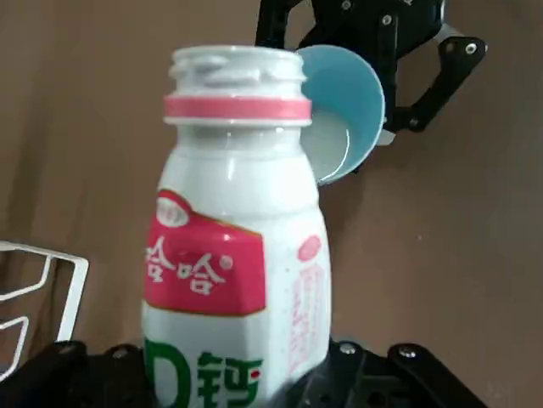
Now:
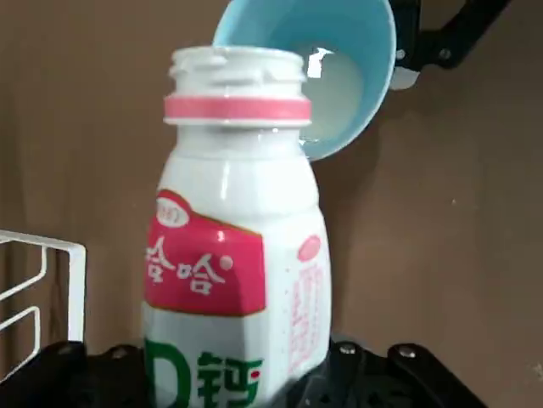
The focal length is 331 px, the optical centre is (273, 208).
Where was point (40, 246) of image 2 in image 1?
[45, 256]
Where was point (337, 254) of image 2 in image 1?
hidden
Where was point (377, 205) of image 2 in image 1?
[360, 238]
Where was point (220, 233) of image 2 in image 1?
moved
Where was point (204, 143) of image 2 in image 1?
moved
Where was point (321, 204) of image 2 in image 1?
hidden
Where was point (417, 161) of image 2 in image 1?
[393, 204]
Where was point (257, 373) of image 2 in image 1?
moved
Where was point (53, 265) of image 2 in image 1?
[52, 278]
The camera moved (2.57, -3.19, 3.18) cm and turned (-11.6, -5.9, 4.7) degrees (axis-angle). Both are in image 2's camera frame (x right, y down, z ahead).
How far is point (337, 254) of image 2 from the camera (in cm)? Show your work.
Match in image 1: hidden, so can't triangulate
Depth by eye: about 21.9 cm
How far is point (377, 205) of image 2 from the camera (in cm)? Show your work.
Match in image 1: (360, 238)
Lens distortion: small
Corrected for the turn = (360, 238) rotated by (11.6, 5.9, -4.7) degrees = (398, 162)
Disparity in y = 162 - 205 = -43 px
Pixels from centre = 162 - 208 = -46 px
Depth = (focal length * move down - pixels from centre * move ahead) / disparity = (331 * (-3.19) - (-46) * 3.18) / (-43) = (-1055.89 - (-146.28)) / (-43) = -909.61 / (-43) = 21.2 cm
